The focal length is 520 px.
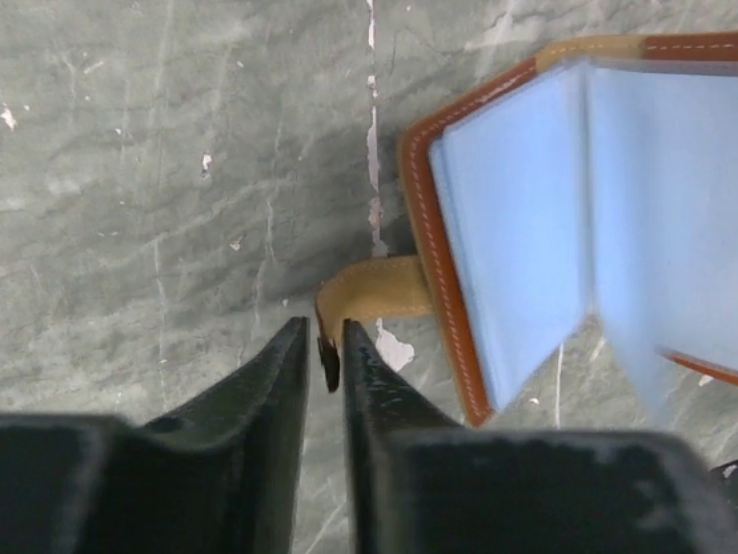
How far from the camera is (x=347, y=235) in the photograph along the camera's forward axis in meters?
0.164

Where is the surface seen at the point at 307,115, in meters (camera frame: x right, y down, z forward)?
(-0.017, -0.045, 0.144)

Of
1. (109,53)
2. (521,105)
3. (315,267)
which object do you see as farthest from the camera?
(315,267)

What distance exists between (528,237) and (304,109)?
7.4 centimetres

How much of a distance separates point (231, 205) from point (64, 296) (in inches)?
2.08

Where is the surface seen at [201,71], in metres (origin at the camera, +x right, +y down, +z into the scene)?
(-0.043, -0.052, 0.130)

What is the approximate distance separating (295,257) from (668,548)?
138mm

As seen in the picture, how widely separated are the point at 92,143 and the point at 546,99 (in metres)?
0.121

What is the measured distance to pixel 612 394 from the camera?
245 millimetres

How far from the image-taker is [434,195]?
13.7 centimetres

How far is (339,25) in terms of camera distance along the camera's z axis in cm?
13.7

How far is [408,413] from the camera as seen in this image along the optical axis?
83 millimetres

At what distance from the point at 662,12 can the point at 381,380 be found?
156 mm

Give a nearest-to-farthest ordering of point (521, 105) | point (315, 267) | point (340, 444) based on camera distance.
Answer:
point (521, 105) → point (315, 267) → point (340, 444)

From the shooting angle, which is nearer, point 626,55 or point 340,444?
point 626,55

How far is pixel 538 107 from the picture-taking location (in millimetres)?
143

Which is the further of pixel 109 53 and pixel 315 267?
pixel 315 267

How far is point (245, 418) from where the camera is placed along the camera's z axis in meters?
0.078

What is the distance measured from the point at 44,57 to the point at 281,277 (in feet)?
0.276

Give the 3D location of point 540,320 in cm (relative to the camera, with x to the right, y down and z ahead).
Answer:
(5.4, 1.4, 16.7)

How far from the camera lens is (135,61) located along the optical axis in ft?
0.406

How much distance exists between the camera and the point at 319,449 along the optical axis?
19.8cm

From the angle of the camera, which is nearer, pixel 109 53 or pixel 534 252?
pixel 109 53
